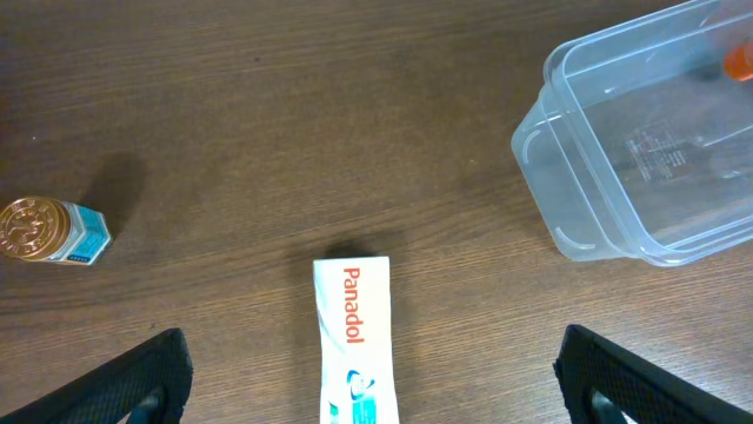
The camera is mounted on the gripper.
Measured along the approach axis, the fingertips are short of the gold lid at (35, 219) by 134 mm.
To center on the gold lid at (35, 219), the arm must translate left.
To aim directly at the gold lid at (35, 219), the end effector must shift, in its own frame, down.
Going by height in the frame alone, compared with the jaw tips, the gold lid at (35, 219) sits higher.
